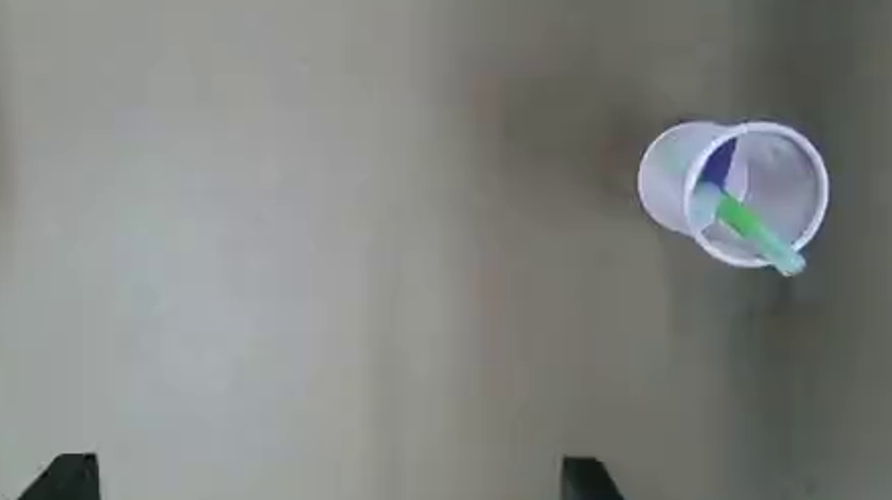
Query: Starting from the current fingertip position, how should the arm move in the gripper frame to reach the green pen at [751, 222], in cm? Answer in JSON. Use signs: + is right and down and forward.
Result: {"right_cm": 23.4, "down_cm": -0.4, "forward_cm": 33.2}
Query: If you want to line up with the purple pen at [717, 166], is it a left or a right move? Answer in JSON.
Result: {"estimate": "right"}
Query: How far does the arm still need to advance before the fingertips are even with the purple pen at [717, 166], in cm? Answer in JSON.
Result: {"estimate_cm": 38.1}
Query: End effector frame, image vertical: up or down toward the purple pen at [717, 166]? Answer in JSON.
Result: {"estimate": "up"}
